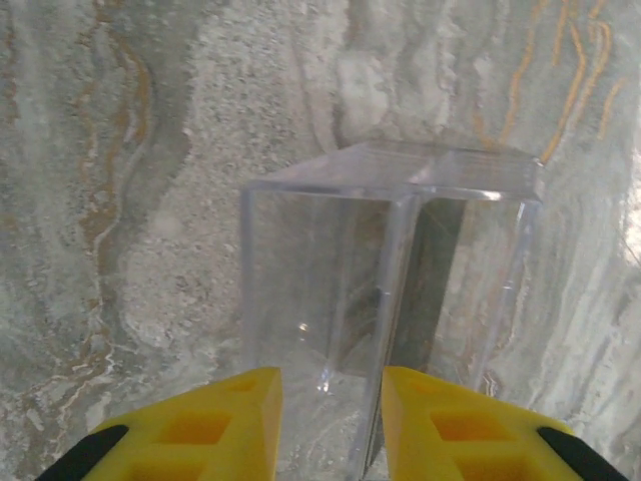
you're the gripper. is the dark grey upright strip at 441,281 less than 0.1 m from your fingertips? Return a boolean.
true
